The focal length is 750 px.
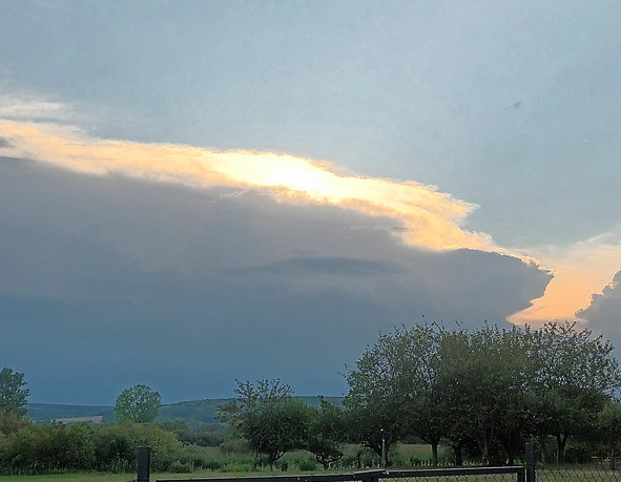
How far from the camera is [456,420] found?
40.7 metres

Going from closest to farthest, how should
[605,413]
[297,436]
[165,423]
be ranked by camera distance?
1. [605,413]
2. [297,436]
3. [165,423]

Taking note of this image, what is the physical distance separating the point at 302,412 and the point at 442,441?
31.5ft

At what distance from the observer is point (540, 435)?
1570 inches

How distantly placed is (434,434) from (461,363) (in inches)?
178

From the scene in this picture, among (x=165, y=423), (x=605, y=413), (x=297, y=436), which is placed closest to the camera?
(x=605, y=413)

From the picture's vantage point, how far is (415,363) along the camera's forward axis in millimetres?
44984

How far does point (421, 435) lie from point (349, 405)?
5.57m

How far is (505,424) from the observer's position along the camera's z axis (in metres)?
39.4

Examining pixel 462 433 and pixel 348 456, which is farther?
pixel 348 456

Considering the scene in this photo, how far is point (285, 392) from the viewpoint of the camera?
168ft

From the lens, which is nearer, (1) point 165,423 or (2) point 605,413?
(2) point 605,413

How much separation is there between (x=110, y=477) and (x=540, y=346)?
2424 centimetres

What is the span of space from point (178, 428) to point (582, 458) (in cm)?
3813

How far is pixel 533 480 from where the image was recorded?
567cm

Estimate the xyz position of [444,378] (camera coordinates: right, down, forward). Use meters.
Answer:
(7.60, 7.77, 42.00)

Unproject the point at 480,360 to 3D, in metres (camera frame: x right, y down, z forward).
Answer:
(9.42, 6.64, 41.12)

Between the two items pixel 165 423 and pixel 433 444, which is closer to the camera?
pixel 433 444

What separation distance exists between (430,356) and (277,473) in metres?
11.7

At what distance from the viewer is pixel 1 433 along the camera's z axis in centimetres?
4161

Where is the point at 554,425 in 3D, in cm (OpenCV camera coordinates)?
(1278, 970, 3886)

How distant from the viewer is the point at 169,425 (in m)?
61.2

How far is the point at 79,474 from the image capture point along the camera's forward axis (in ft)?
129
